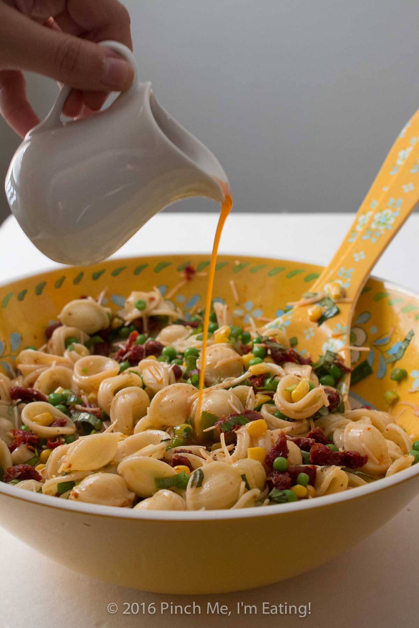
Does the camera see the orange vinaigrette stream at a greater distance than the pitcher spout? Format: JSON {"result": true}
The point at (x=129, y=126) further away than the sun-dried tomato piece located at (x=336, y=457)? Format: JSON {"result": false}
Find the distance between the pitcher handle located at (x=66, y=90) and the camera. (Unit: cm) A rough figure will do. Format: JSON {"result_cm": 47}
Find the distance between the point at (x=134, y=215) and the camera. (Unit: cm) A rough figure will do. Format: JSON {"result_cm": 47}
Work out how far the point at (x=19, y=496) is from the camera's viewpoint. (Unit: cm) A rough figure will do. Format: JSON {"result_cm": 42}
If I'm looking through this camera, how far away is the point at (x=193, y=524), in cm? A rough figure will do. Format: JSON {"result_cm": 41}
